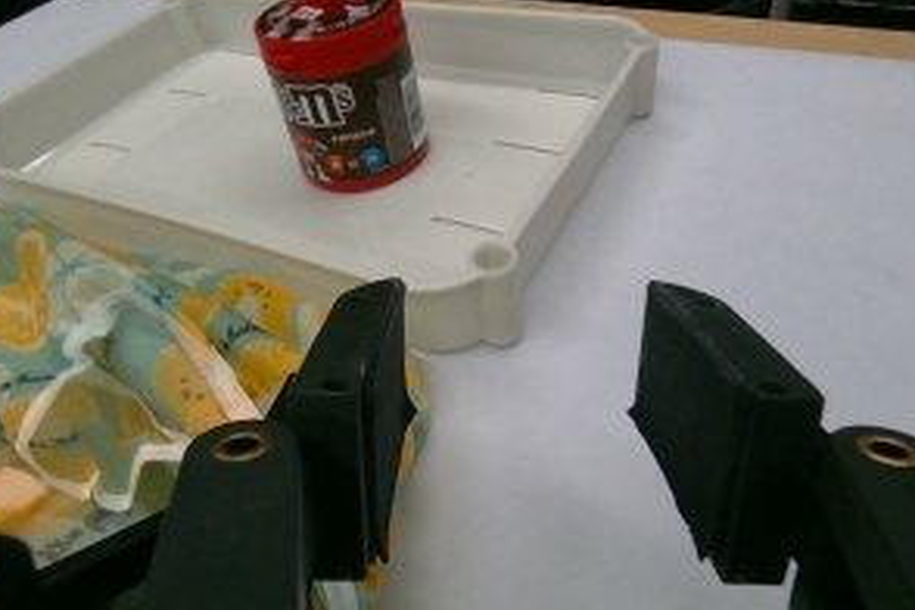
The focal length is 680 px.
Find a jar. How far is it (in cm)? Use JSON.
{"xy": [340, 85], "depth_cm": 28.0}
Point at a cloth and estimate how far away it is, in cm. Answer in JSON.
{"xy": [7, 371], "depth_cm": 18.5}
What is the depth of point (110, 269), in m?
0.190
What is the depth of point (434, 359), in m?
0.245
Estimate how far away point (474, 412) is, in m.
0.227
